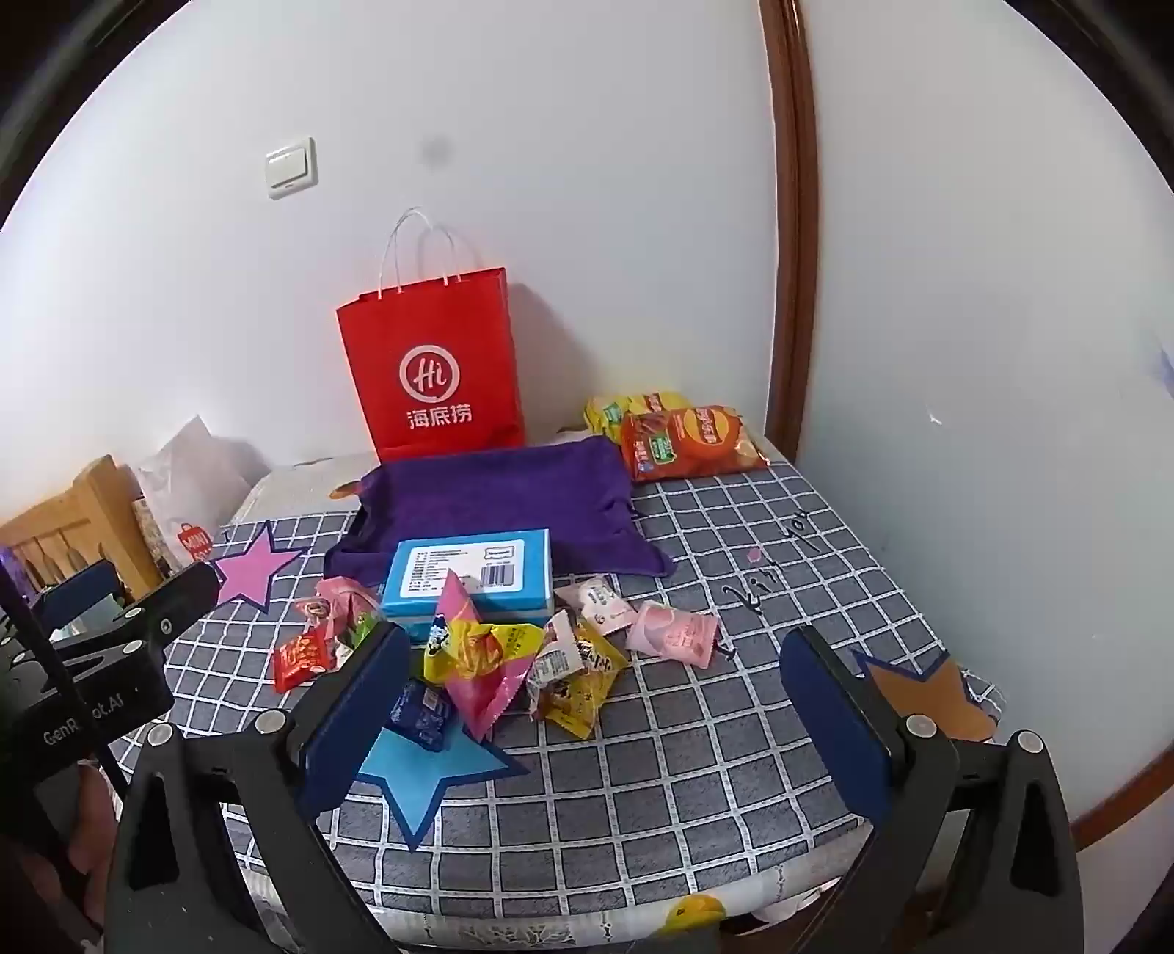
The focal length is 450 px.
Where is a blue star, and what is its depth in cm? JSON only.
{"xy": [413, 776], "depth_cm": 27.8}
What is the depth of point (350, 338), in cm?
51.3
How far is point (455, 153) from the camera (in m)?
0.49
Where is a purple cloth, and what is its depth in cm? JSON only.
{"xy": [572, 492], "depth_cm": 58.0}
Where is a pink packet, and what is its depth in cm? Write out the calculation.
Position in the image: (662, 630)
Endpoints: (633, 623), (713, 643)
Apparent size = sqrt((713 - 633)**2 + (643 - 623)**2) = 82 px
Actual size ~ 7.3 cm
Distance = focal length * actual size / apparent size = 450 * 7.3 / 82 = 40.1 cm
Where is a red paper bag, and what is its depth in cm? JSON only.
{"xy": [430, 349], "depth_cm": 54.2}
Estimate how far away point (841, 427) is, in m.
0.66
